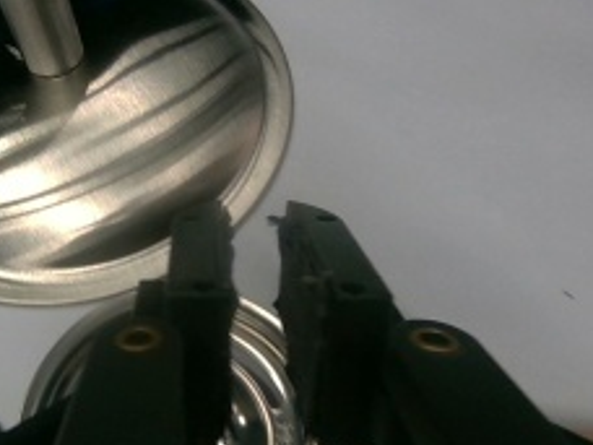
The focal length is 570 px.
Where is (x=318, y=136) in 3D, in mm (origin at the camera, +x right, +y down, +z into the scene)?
(6, -28, 186)

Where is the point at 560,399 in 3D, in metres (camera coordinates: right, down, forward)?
(0.066, 0.045, 0.157)

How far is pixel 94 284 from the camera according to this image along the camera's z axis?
0.491 feet

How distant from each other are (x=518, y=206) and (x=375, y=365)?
11.9cm

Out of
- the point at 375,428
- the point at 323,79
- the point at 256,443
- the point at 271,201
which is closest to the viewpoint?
the point at 375,428

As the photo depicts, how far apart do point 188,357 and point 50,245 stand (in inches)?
3.74

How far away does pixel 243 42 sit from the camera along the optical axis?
19.3 cm

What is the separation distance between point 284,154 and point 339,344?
0.11 meters

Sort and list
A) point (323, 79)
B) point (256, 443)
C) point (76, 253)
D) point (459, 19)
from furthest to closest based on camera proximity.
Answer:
point (459, 19) → point (323, 79) → point (76, 253) → point (256, 443)

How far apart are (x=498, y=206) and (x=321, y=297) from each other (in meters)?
0.12

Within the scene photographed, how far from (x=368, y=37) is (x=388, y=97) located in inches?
1.09

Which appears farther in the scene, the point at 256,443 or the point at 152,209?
the point at 152,209

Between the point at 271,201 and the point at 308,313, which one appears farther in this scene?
the point at 271,201

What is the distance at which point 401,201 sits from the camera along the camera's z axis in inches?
7.03

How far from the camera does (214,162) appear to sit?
17.1cm

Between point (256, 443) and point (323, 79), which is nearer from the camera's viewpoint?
point (256, 443)

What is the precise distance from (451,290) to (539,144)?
0.202 feet

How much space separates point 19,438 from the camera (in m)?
0.06

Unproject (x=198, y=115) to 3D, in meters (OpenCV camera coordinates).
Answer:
(-0.031, -0.034, 0.178)

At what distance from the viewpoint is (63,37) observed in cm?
15.2

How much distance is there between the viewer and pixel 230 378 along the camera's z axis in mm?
78

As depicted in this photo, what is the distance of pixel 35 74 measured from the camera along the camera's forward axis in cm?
16.2

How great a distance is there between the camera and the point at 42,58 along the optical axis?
0.506 ft
